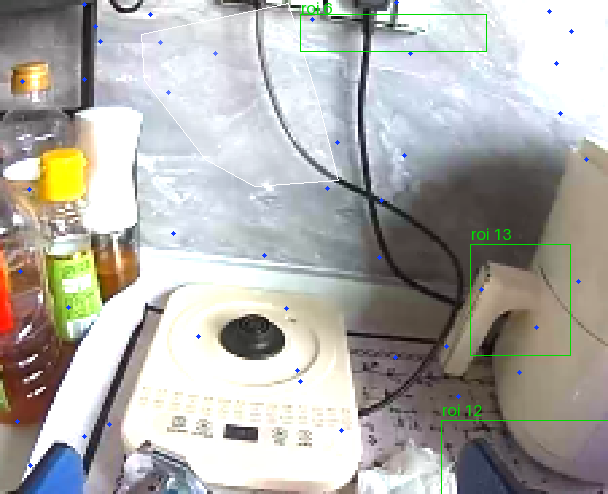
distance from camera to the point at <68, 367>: 33.8 centimetres
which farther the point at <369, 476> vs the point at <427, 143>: the point at <427, 143>
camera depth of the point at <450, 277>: 49.0 centimetres
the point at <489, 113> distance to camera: 41.7 centimetres
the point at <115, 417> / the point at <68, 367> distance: 5.8 centimetres
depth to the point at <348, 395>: 35.7 centimetres
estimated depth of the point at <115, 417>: 32.9 centimetres
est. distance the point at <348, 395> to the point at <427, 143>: 24.2 centimetres
